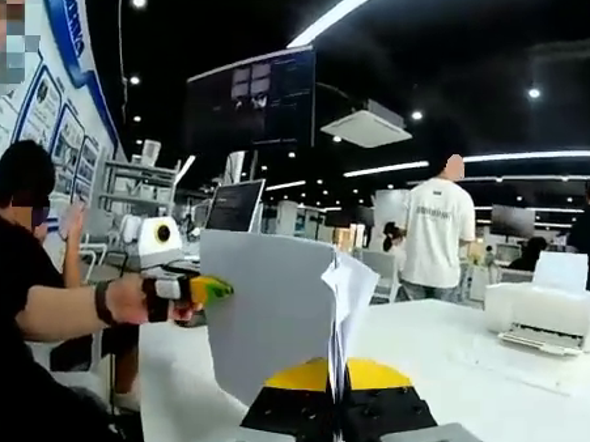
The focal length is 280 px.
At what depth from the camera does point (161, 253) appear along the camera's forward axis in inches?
13.20

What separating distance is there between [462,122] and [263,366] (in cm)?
396.3

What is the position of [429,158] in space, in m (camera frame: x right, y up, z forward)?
(2.387, 1.159, 4.459)

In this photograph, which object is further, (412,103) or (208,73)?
(412,103)

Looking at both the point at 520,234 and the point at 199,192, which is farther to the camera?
the point at 199,192

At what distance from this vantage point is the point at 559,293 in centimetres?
48.4

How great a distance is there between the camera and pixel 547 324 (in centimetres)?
48.5

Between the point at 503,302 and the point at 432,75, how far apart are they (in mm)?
2750

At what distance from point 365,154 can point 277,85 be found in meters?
4.381

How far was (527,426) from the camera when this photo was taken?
185mm

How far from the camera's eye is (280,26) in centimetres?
219.9

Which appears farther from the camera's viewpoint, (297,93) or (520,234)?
(520,234)

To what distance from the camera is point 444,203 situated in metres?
1.542

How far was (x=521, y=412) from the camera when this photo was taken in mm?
222

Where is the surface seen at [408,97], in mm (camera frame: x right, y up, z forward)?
(1359, 1573, 2983)

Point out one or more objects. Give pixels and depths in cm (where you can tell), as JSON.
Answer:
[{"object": "dark hanging screen", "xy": [251, 101], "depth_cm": 88.8}, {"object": "white printer", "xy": [550, 314], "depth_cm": 47.8}, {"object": "white worktop", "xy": [572, 421]}]

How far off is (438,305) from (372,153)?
4.221 m

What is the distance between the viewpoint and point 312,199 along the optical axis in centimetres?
571.9
